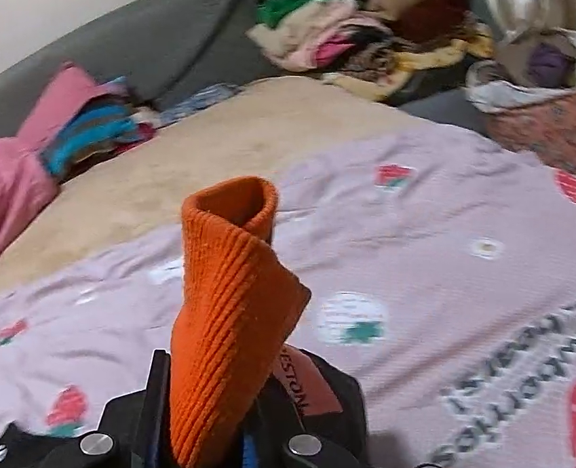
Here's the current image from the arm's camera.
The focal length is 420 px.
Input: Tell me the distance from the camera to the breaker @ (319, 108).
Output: no breaker in this image
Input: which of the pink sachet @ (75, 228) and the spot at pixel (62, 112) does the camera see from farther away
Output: pink sachet not visible
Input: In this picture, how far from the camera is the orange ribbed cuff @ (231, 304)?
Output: 7 centimeters
